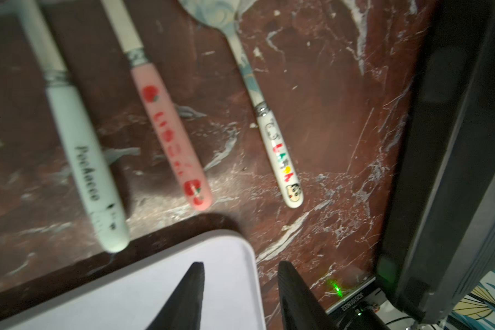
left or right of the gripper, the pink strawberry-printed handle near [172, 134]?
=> Left.
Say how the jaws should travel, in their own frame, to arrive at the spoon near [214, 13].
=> It's 1.3 centimetres left, 10.9 centimetres up and 5.2 centimetres forward in the gripper's frame.
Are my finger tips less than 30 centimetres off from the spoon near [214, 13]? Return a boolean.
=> True
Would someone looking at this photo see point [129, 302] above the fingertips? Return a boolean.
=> False.
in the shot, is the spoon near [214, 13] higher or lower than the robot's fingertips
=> The spoon near [214, 13] is higher in the shot.
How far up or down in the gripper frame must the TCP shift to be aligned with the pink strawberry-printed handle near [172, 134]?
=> Move 5.8 centimetres up.
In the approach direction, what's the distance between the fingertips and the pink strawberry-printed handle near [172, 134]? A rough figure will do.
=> Approximately 1 inch.
